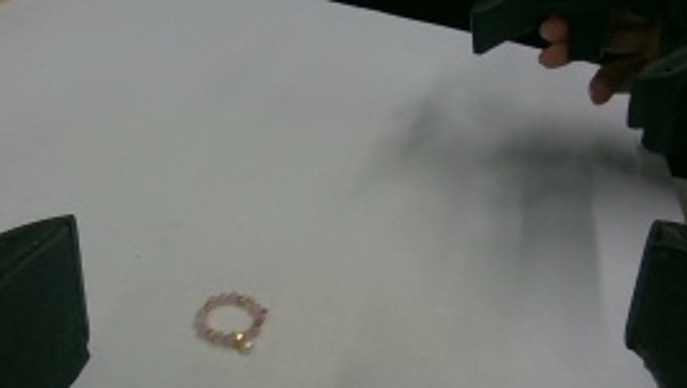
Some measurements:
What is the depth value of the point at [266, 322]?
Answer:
22.8 centimetres
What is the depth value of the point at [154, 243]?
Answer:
25.2 centimetres
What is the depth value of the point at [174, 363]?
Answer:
20.6 centimetres
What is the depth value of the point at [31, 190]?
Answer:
26.7 centimetres
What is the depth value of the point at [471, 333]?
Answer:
24.3 centimetres
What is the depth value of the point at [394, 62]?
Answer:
43.9 centimetres
